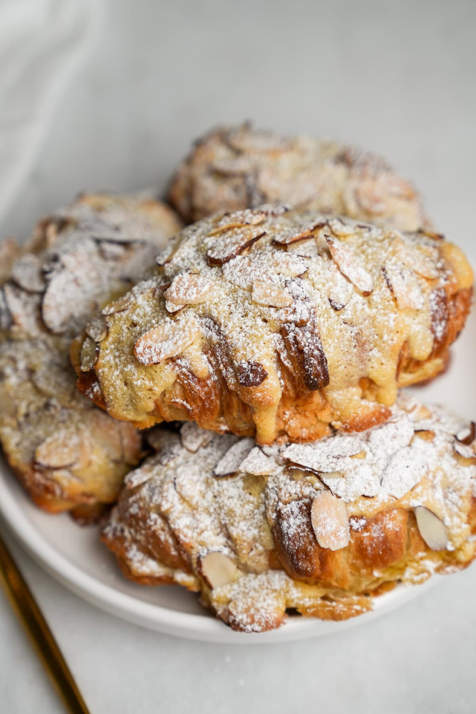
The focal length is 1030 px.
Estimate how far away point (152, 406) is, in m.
0.337
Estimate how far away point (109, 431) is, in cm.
37.8
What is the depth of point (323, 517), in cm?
32.8
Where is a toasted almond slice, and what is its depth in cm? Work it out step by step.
Location: (166, 340)
Endpoints: (135, 356), (198, 325)
Size in the image = √((198 − 135)² + (356 − 325)²) = 70 px
True size ≈ 2.2 cm
Depth = focal length × true size ÷ size in the image = 1030 × 2.2 ÷ 70 = 32.4 cm
